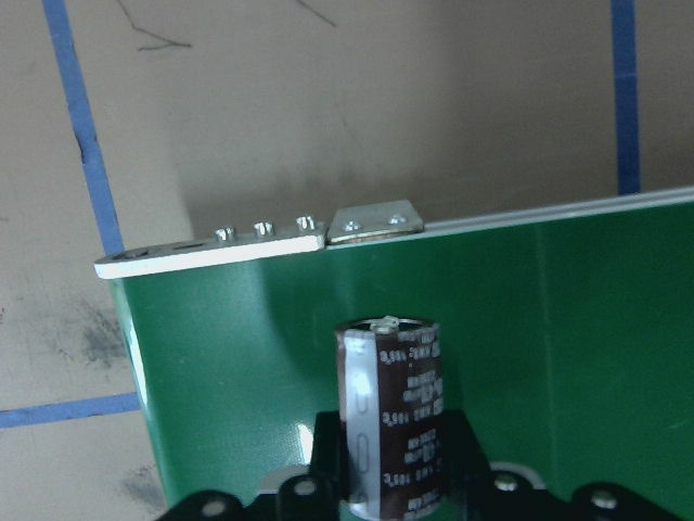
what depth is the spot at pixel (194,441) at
18.8cm or so.
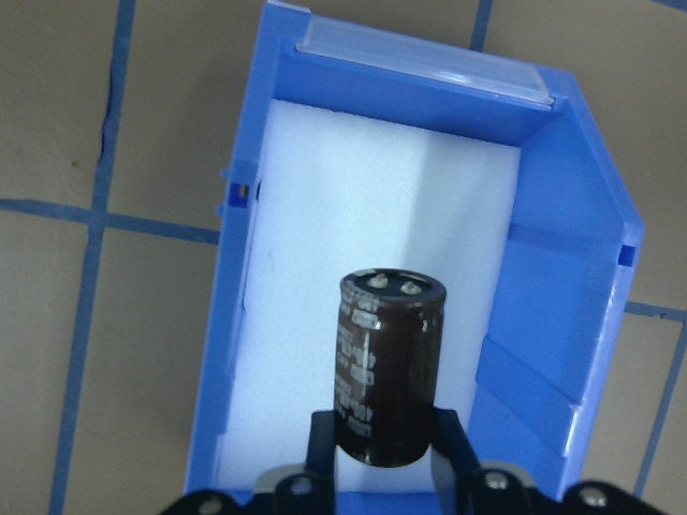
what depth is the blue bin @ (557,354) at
30.3cm or so.
